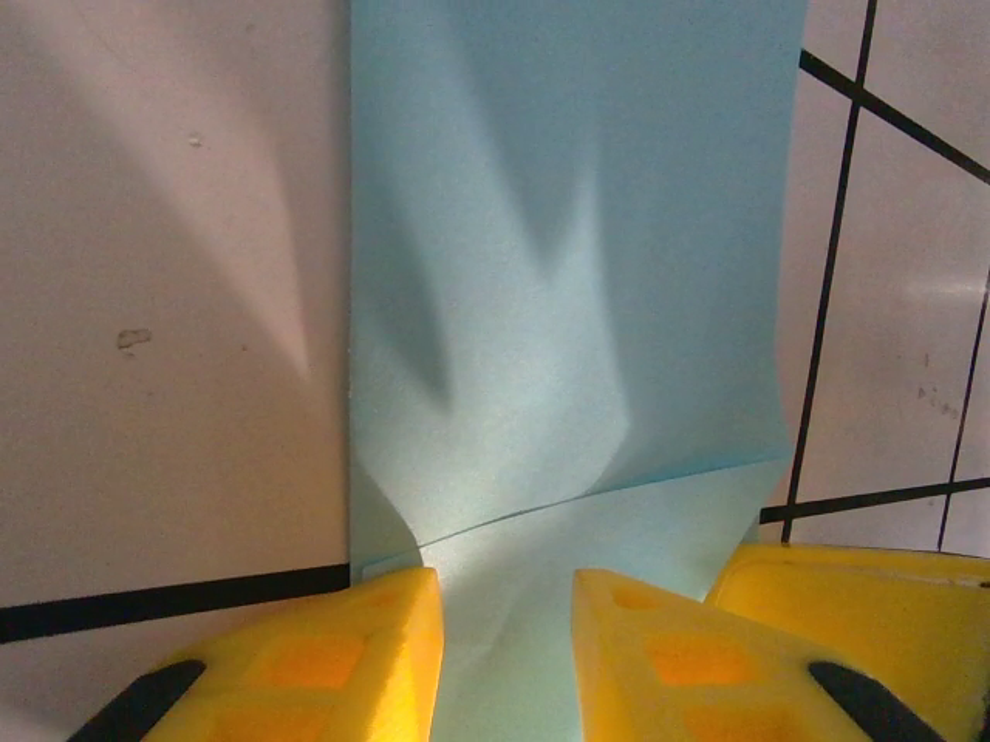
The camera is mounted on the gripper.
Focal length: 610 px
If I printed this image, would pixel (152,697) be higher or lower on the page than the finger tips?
lower
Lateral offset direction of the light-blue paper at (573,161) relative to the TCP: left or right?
right
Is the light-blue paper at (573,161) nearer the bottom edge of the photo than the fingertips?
no
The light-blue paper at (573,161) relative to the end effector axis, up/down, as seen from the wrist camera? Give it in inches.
up by 2.3
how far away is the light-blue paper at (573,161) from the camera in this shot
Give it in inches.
3.8
